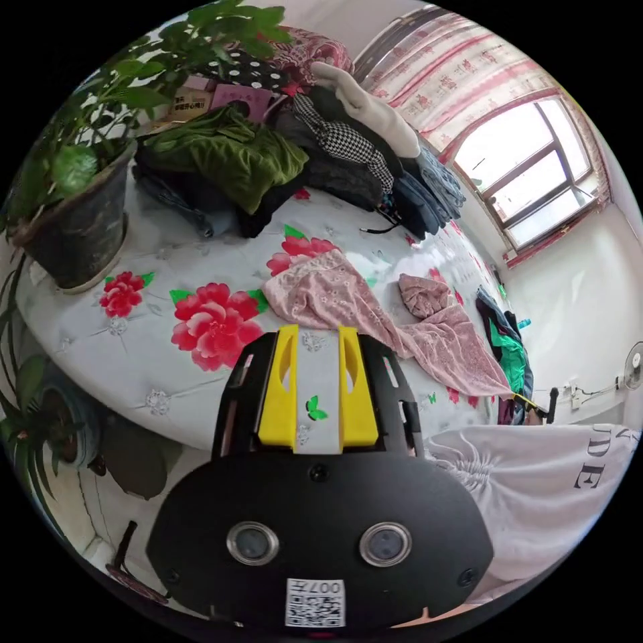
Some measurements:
Measured from the camera, the closer of the spot at pixel (x=317, y=376) and the spot at pixel (x=352, y=341) is the spot at pixel (x=352, y=341).
The spot at pixel (x=396, y=457) lies at roughly 4.9 cm from the camera.
Relative to the camera, the spot at pixel (x=385, y=393) sits at a depth of 7.7 cm.
The distance between the camera and the spot at pixel (x=282, y=416) comes out to 6.8 cm.
The spot at pixel (x=419, y=224) and the spot at pixel (x=385, y=393) are 73.6 cm apart.
The camera sees the spot at pixel (x=254, y=404) at a depth of 7.0 cm.
Seen from the camera, the spot at pixel (x=419, y=224) lies at a depth of 58.8 cm.
The 3D distance between the spot at pixel (x=282, y=416) and the spot at pixel (x=352, y=341) comes to 5.7 cm.
